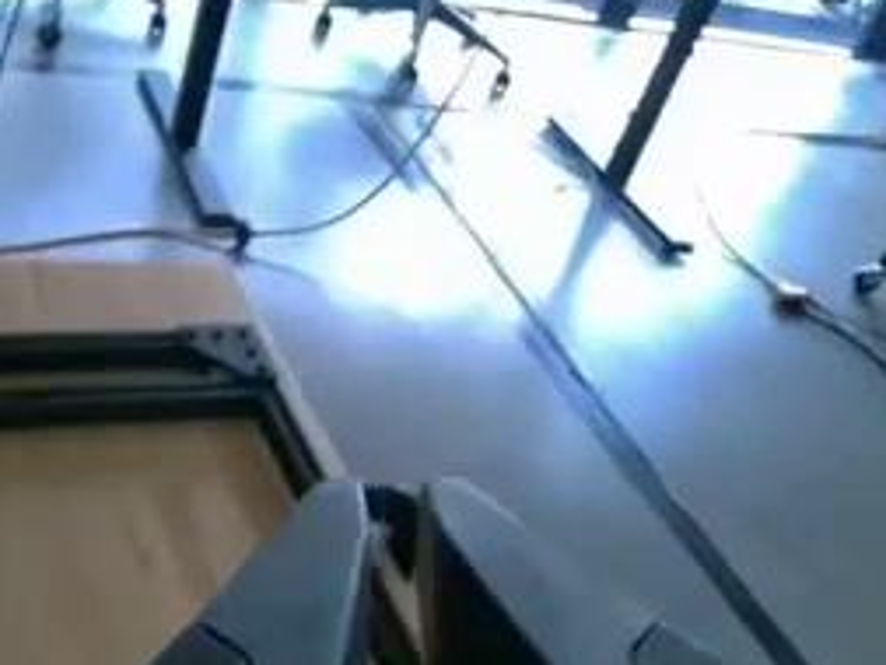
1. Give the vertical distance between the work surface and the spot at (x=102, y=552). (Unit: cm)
About 0.0 cm
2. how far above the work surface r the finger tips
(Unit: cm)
About 44.8 cm
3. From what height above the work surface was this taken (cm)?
About 52.3 cm
